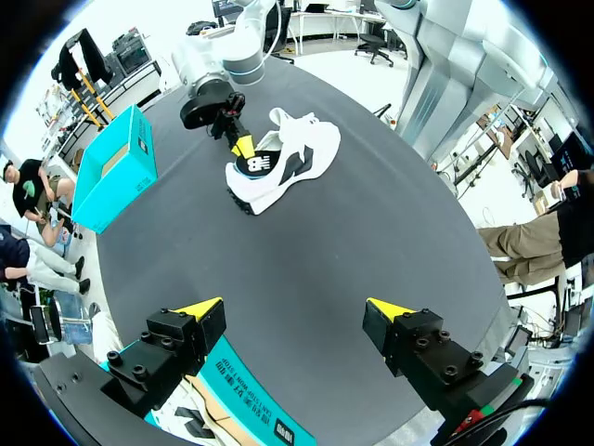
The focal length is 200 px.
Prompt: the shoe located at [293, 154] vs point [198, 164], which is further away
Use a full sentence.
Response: Between the shoe located at [293, 154] and point [198, 164], the more distant from the lens is point [198, 164].

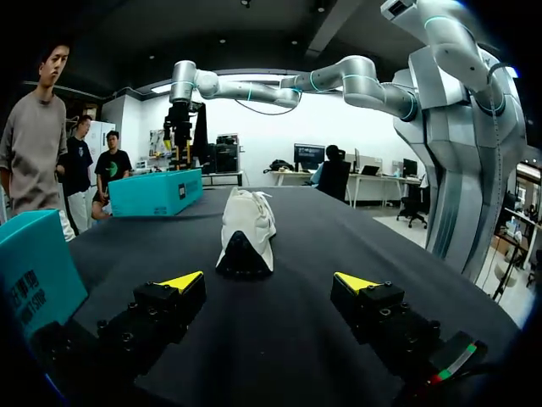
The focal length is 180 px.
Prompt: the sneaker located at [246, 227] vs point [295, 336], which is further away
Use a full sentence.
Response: Between the sneaker located at [246, 227] and point [295, 336], the more distant from the lens is the sneaker located at [246, 227].

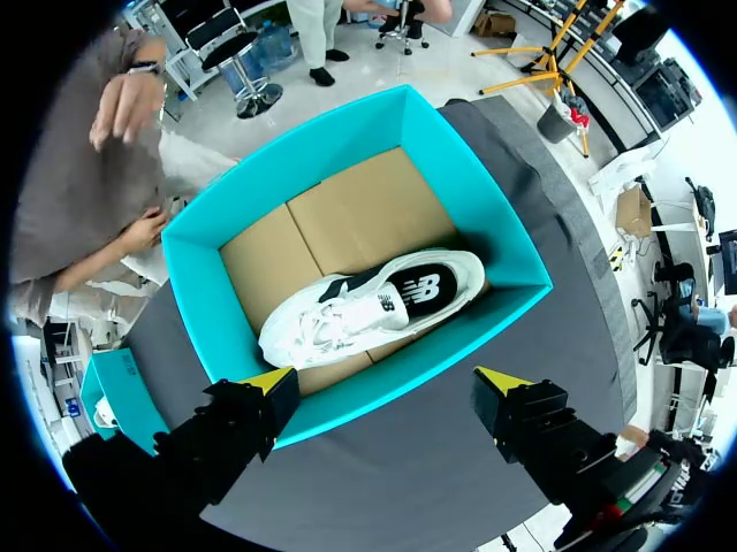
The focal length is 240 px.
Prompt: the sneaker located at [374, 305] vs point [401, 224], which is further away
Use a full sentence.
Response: Between the sneaker located at [374, 305] and point [401, 224], the more distant from the lens is point [401, 224].

